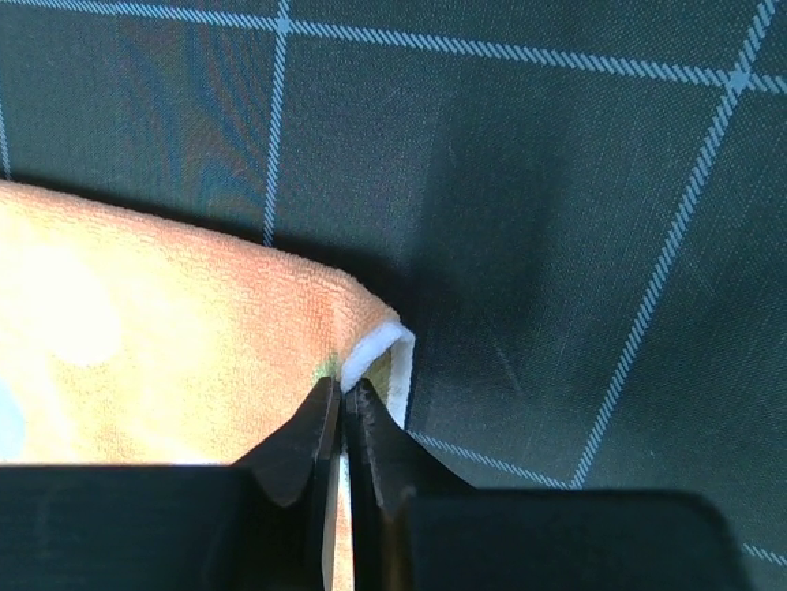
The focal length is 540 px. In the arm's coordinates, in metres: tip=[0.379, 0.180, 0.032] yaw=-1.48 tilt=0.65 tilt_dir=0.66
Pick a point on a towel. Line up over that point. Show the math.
Towel: at (92, 333)
Spot straight below the gripper: (365, 367)
Gap right in the image ≈ -0.100 m
Gap up in the image ≈ 0.000 m
Image right, in the arm's axes = (cos(yaw), sin(yaw)) = (cos(-1.48), sin(-1.48)) = (0.091, -0.996)
Image up, in the arm's axes = (-sin(yaw), cos(yaw)) = (0.996, 0.091)
Move = gap right × image right + gap up × image up = -0.100 × (0.091, -0.996) + 0.000 × (0.996, 0.091) = (-0.009, 0.100) m
Target = tip + move = (0.379, 0.180) + (-0.009, 0.100) = (0.370, 0.280) m
Length of the move = √((-0.009)² + 0.100²) = 0.100 m
Lined up before moving (within 0.02 m)? 0.100 ≥ 0.02, so no
